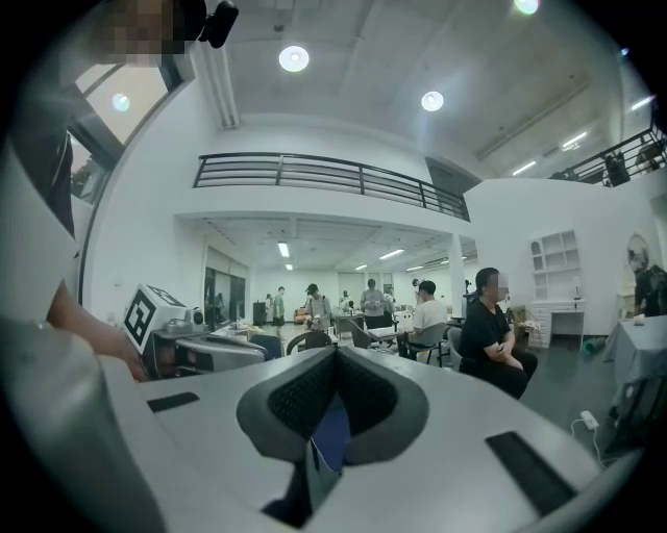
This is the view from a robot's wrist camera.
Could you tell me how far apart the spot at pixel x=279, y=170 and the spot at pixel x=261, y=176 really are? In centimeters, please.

40.7

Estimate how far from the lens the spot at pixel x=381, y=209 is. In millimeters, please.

2896

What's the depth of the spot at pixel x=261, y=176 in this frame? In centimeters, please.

277.0

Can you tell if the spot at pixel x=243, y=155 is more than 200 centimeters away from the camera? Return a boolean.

True

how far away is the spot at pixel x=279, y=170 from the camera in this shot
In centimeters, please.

278.4

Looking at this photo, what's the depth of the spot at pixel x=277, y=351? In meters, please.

1.321

